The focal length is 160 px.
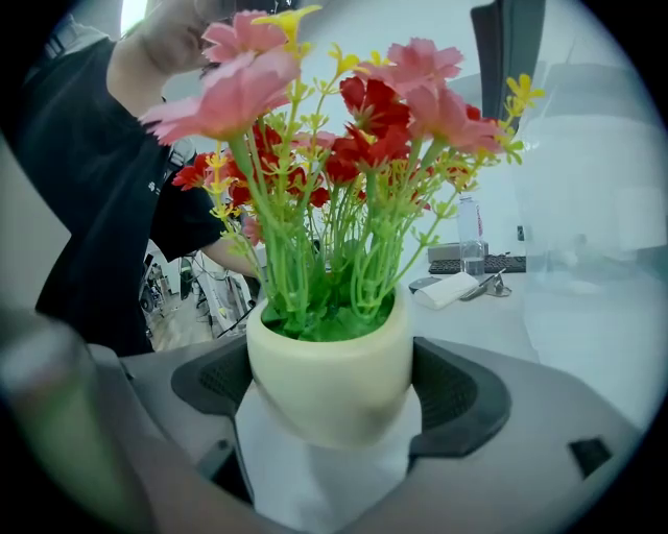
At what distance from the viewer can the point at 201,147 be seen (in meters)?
1.745
